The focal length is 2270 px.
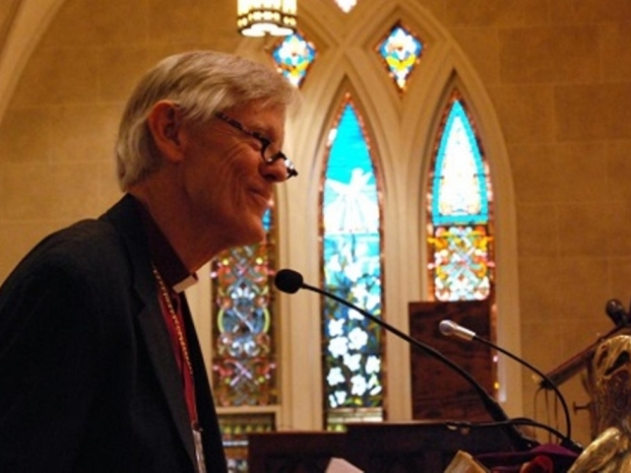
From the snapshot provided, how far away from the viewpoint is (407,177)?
1425cm

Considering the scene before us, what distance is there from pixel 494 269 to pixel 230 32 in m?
2.25

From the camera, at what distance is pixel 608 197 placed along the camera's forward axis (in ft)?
45.1

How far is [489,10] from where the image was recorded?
14.0 meters

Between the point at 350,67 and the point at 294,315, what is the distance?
1622 mm

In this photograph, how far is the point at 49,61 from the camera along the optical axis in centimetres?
1457

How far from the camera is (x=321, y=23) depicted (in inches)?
572

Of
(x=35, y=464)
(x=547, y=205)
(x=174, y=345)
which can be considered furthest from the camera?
(x=547, y=205)

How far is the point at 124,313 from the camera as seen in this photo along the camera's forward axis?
2952 millimetres

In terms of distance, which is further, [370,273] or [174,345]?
[370,273]

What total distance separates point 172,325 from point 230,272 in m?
11.2

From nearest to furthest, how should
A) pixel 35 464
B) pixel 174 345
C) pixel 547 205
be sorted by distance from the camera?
pixel 35 464, pixel 174 345, pixel 547 205

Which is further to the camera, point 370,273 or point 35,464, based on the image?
point 370,273

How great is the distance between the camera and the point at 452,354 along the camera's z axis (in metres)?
12.3

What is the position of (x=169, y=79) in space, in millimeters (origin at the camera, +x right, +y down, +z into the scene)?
(-216, -232, 3362)

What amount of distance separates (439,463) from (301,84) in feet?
14.5

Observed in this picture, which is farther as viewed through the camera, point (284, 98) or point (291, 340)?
point (291, 340)

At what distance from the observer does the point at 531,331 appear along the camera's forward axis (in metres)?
13.7

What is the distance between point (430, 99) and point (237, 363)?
6.76 feet

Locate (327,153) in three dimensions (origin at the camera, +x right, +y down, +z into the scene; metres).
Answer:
(0.08, -0.53, 14.44)

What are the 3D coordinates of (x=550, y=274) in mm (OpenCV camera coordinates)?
(1417, 230, 13721)

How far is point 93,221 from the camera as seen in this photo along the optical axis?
3171 millimetres

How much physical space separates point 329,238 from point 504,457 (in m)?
10.3
